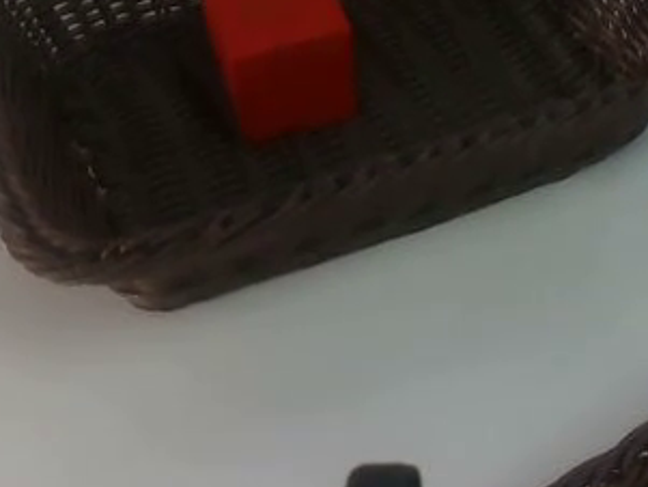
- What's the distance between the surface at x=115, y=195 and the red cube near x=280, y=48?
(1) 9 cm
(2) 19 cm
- (1)
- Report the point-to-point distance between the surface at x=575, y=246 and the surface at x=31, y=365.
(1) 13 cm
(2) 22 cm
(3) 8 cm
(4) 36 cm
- (2)
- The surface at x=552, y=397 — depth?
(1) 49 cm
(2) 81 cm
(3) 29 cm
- (1)
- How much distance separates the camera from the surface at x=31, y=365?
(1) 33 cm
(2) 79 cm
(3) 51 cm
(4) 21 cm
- (3)
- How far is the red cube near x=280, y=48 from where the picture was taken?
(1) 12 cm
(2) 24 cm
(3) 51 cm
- (3)
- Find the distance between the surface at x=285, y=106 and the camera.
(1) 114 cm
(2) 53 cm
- (2)
